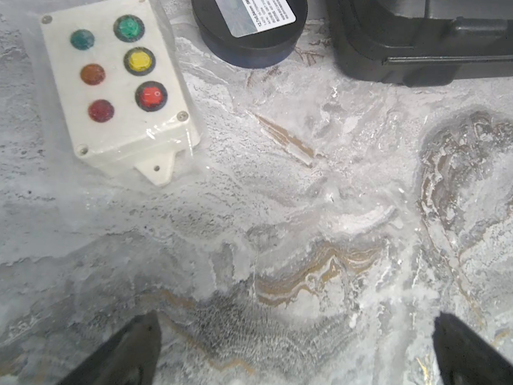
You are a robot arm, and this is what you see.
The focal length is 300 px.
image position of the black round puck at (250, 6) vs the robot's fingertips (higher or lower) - higher
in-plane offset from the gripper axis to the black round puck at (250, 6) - 0.033 m to the left; 0.082 m up
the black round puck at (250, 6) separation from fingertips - 0.198 m
